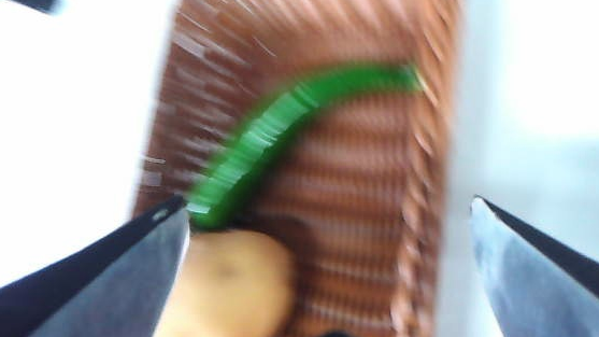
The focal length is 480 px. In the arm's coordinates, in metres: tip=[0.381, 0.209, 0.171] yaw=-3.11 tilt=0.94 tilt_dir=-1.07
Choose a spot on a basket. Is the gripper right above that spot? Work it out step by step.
Basket: at (353, 199)
Where the gripper would land: (479, 272)
Gap right in the picture ≈ -0.063 m
Gap up in the picture ≈ 0.041 m
Picture right, in the arm's axes = (cos(yaw), sin(yaw)) = (cos(-3.11), sin(-3.11)) = (-1.000, -0.032)
Picture up, in the arm's axes = (-sin(yaw), cos(yaw)) = (0.032, -1.000)
Move = gap right × picture right + gap up × picture up = -0.063 × (-1.000, -0.032) + 0.041 × (0.032, -1.000) = (0.064, -0.039) m
Goal = tip + move = (0.381, 0.209) + (0.064, -0.039) = (0.445, 0.170) m
Length of the move = √(0.064² + (-0.039)²) = 0.075 m
Lined up (within 0.02 m)? 0.075 ≥ 0.02, so no
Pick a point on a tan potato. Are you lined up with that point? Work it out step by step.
Tan potato: at (204, 323)
Where the gripper would land: (479, 272)
Gap right in the picture ≈ 0.025 m (as if seen from straight overhead; perspective puts the point's pixel left of the landing spot)
Gap up in the picture ≈ -0.032 m
Picture right, in the arm's axes = (cos(yaw), sin(yaw)) = (cos(-3.11), sin(-3.11)) = (-1.000, -0.032)
Picture up, in the arm's axes = (-sin(yaw), cos(yaw)) = (0.032, -1.000)
Move = gap right × picture right + gap up × picture up = 0.025 × (-1.000, -0.032) + (-0.032) × (0.032, -1.000) = (-0.026, 0.031) m
Goal = tip + move = (0.381, 0.209) + (-0.026, 0.031) = (0.355, 0.240) m
Length of the move = √((-0.026)² + 0.031²) = 0.040 m
Lined up (within 0.02 m)? 0.040 ≥ 0.02, so no
